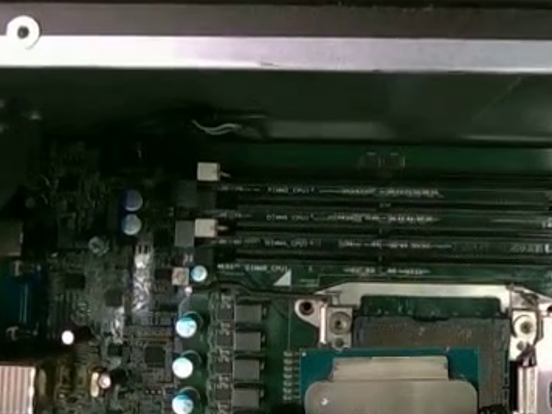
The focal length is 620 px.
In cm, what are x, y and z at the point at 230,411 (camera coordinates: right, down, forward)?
(-1.7, 7.7, 23.9)

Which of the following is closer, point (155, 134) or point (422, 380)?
point (422, 380)

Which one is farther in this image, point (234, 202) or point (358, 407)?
point (234, 202)

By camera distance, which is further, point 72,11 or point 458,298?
point 458,298

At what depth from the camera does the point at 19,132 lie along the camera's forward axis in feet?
0.65

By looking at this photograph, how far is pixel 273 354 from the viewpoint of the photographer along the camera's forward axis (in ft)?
0.78

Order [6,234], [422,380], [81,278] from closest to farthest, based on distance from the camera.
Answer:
[422,380], [6,234], [81,278]

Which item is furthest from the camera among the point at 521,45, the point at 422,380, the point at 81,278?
the point at 81,278

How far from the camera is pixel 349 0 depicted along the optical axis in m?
0.09

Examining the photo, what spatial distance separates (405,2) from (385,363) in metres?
0.10

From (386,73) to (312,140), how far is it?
0.15 metres

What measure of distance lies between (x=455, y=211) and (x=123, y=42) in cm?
16.6

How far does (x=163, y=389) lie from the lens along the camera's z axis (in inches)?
9.58

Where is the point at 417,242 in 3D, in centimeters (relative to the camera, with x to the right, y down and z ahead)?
(5.4, 1.4, 23.2)

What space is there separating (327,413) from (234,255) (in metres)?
0.10

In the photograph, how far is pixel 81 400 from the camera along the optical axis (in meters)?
0.25

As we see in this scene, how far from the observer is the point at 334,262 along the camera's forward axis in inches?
9.25

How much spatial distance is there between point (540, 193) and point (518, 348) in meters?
0.06

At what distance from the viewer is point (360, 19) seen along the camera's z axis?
8.9 centimetres

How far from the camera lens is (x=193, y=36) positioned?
92 mm

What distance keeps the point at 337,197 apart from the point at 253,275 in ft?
0.14

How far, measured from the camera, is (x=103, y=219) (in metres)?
0.25

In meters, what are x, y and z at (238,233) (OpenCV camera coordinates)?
(-0.014, 0.010, 0.240)
